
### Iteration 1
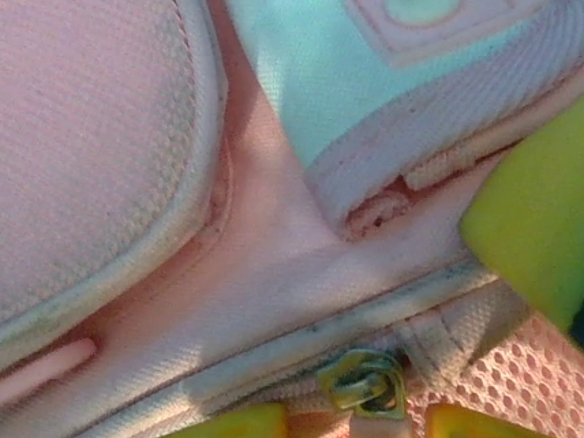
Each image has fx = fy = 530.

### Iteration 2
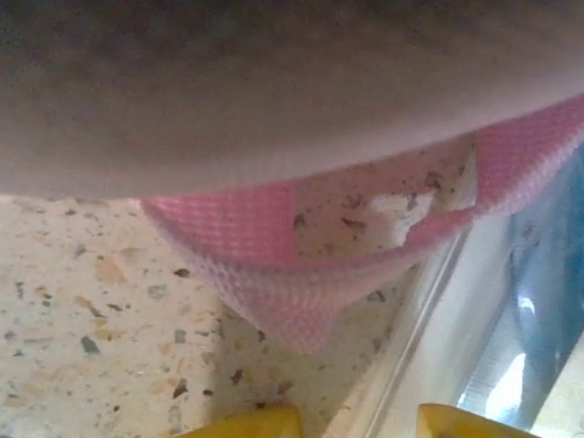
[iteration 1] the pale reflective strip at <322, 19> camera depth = 102 mm.
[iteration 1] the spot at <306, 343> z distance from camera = 85 mm.
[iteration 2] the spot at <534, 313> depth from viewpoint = 96 mm.
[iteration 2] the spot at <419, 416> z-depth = 86 mm.
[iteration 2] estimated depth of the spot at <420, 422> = 85 mm.
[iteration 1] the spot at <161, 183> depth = 100 mm.
